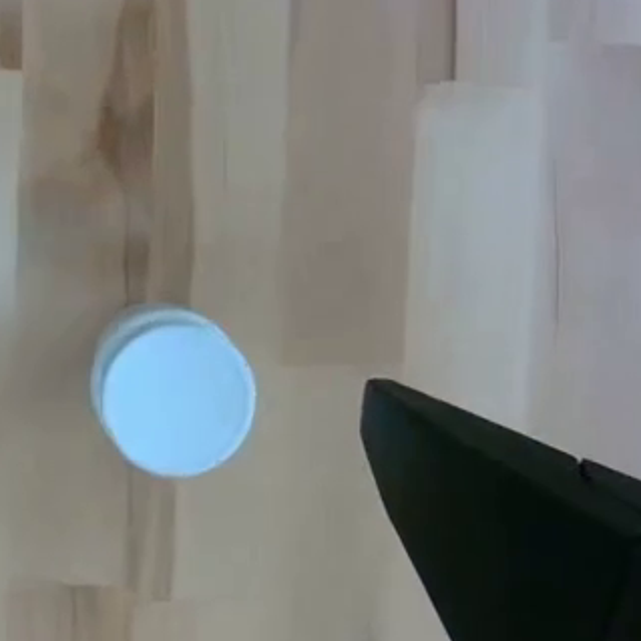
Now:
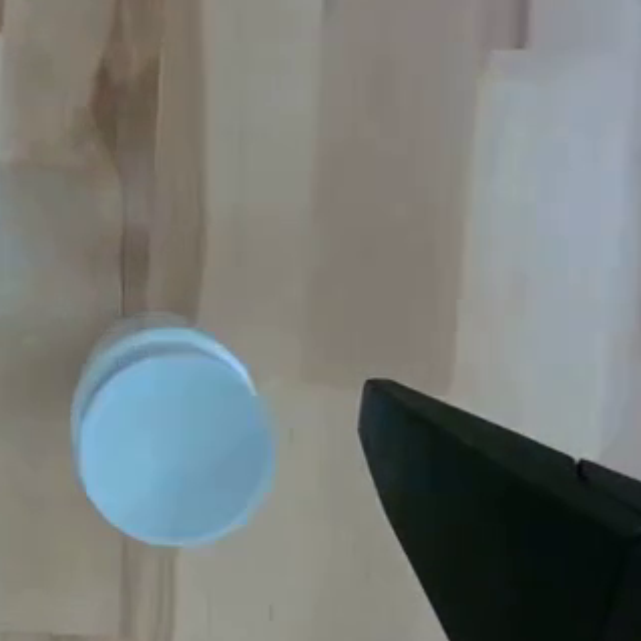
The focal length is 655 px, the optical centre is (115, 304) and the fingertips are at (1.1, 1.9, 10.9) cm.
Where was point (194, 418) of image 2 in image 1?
[194, 375]
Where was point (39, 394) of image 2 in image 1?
[55, 377]
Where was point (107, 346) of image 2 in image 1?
[116, 328]
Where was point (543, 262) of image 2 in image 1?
[475, 260]
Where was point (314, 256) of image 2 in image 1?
[287, 255]
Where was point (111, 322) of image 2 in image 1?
[117, 311]
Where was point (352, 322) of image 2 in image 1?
[321, 310]
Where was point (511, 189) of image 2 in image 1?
[447, 199]
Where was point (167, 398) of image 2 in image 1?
[173, 360]
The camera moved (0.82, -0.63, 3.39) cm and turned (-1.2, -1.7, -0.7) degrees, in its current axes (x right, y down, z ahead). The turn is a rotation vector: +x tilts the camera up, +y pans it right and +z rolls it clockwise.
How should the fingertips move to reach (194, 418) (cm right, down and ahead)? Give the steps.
In image 1: (194, 375)
Lens distortion: small
Corrected for the turn = (194, 375) rotated by (1.2, 1.7, 0.7) degrees = (213, 362)
Disparity in y = 362 - 418 = -56 px
Pixels from centre = 362 - 304 = 58 px
Depth = (focal length * move down - pixels from centre * move ahead) / disparity = (655 * (-0.63) - 58 * 3.39) / (-56) = (-412.65 - 196.62) / (-56) = -609.27 / (-56) = 10.9 cm
Right of the camera = (x - centre x) * depth / focal length = (194 - 115) * 10.9 / 655 = 1.3 cm
Down from the camera = (y - centre y) * depth / focal length = (418 - 304) * 10.9 / 655 = 1.9 cm
Offset = (right, down, depth) - fingertips = (1.3, 1.9, 10.9) - (1.1, 1.9, 10.9) = (0.2, 0.0, 0.0) cm
Between the fingers? yes
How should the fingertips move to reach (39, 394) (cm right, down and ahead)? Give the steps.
In image 1: (55, 377)
Lens distortion: small
Corrected for the turn = (55, 377) rotated by (1.2, 1.7, 0.7) degrees = (74, 362)
Disparity in x = 74 - 39 = 35 px
Pixels from centre = 74 - 115 = -41 px
Depth = (focal length * move right - pixels from centre * move ahead) / disparity = (655 * 0.82 - (-41) * 3.39) / 35 = (537.1 - (-138.99)) / 35 = 676.09 / 35 = 19.3 cm
Right of the camera = (x - centre x) * depth / focal length = (39 - 115) * 19.3 / 655 = -2.2 cm
Down from the camera = (y - centre y) * depth / focal length = (394 - 304) * 19.3 / 655 = 2.7 cm
Offset = (right, down, depth) - fingertips = (-2.2, 2.7, 19.3) - (1.1, 1.9, 10.9) = (-3.3, 0.8, 8.4) cm
Between the fingers? no
